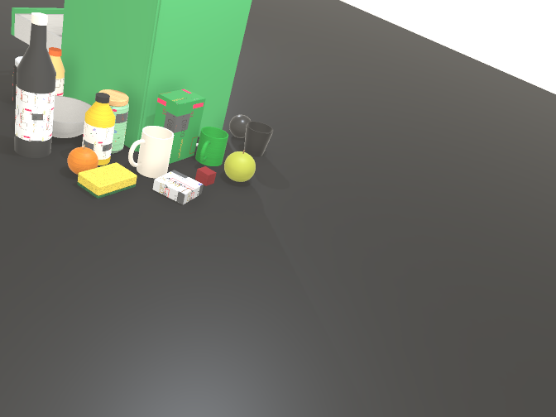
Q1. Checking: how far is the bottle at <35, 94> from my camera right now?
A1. 112cm.

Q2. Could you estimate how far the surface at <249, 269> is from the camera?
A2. 105cm.

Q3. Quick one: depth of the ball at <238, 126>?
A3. 155cm.

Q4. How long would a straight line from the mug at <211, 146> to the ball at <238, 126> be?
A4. 21cm.

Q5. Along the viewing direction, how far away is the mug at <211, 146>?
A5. 136cm.

